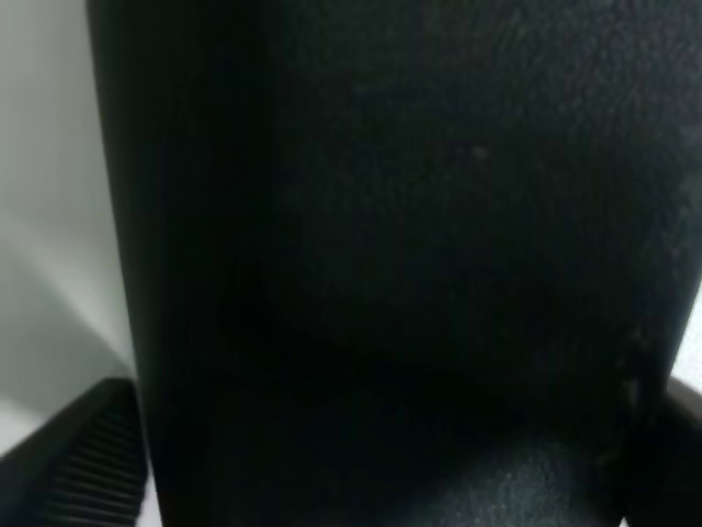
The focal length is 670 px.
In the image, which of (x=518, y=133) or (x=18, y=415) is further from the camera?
(x=18, y=415)

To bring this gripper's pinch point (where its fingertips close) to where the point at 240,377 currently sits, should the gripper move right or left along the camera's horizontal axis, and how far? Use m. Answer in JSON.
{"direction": "left", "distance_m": 0.022}

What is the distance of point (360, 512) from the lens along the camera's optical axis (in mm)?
120

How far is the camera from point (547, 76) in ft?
0.285

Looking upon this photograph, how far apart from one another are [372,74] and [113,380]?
0.068m

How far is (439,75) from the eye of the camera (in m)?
0.087

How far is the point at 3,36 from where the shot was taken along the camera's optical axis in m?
0.090

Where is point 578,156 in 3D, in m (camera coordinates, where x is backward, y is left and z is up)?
(-0.092, -0.031, 0.015)

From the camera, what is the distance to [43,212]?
102 millimetres

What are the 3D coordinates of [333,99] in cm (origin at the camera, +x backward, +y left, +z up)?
(-8.8, 0.3, 2.2)

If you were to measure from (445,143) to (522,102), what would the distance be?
0.011 meters

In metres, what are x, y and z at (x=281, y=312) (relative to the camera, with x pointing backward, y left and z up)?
(-0.103, 0.011, -0.007)

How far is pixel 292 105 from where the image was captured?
0.292ft

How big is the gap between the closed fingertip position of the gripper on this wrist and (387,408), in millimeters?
11

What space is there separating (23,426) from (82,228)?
41mm

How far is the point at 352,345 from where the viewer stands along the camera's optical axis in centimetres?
10.5

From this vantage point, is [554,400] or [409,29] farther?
[554,400]

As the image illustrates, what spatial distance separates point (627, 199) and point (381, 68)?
39 mm

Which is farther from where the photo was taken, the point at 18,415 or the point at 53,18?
the point at 18,415

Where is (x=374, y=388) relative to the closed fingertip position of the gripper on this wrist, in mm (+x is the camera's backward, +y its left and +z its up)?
(11, 0, 8)

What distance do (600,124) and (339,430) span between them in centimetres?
6.3

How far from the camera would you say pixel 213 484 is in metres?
0.120

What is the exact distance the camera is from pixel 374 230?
9.7 cm

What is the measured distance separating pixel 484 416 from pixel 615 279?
0.100 feet
